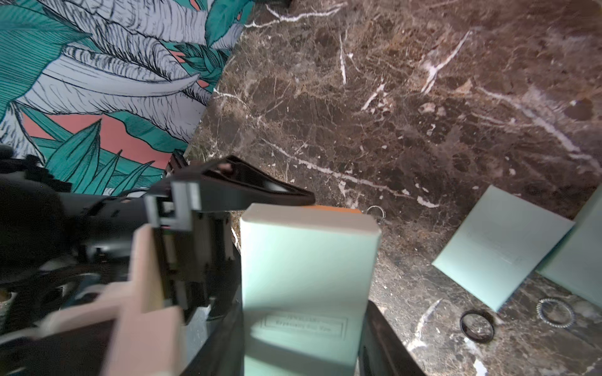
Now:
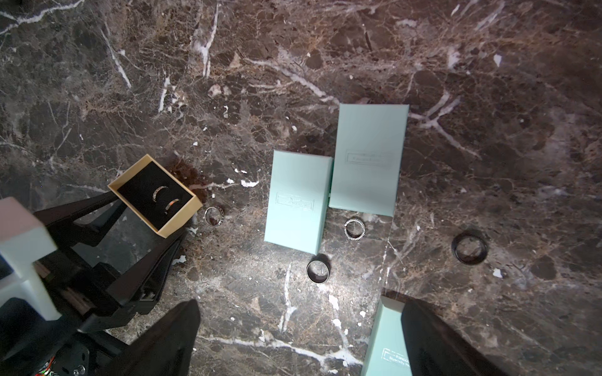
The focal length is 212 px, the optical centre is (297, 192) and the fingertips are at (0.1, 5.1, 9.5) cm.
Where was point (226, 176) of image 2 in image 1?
[403, 186]
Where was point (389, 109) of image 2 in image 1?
out of view
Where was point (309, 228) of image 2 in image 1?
[500, 281]
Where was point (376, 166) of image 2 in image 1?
out of view
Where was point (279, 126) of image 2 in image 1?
[491, 163]
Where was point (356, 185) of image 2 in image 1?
out of view
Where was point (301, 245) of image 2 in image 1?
[481, 293]
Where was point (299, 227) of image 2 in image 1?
[488, 273]
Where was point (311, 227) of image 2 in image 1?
[504, 282]
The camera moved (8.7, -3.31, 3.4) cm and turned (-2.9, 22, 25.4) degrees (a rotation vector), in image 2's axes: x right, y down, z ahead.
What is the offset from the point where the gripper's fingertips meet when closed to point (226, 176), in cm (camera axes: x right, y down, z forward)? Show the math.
In image 1: (403, 186)
Lens distortion: small
Without the rotation = (403, 186) rotated by (2.9, -22, -25.4) degrees = (303, 153)
Shift in x = 303 − 226 = 77 px
Pixels from centre = 303 − 297 = 6 px
Depth = (focal length × move right − pixels from centre × move ahead) / shift = (212 × 8.7 − 6 × 3.4) / 77 = (1844.4 − 20.4) / 77 = 1824 / 77 = 23.7 cm
Right of the camera = (x − centre x) × depth / focal length = (226 − 297) × 23.7 / 212 = -7.9 cm
Down from the camera = (y − centre y) × depth / focal length = (176 − 192) × 23.7 / 212 = -1.8 cm
Offset = (right, down, depth) − fingertips = (-7.9, -1.8, 23.7) − (0.1, 5.1, 9.5) = (-8.0, -6.9, 14.2) cm
Between the fingers? no
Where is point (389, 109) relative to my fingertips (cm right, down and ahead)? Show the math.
In image 1: out of view, so can't triangulate
Depth by eye ≈ 16.1 cm
Right of the camera ≈ 7.0 cm
Down from the camera ≈ -5.9 cm
Offset = (right, down, depth) − fingertips = (7.0, -5.9, 16.1) − (0.1, 5.1, 9.5) = (6.9, -11.0, 6.6) cm
Between the fingers? no
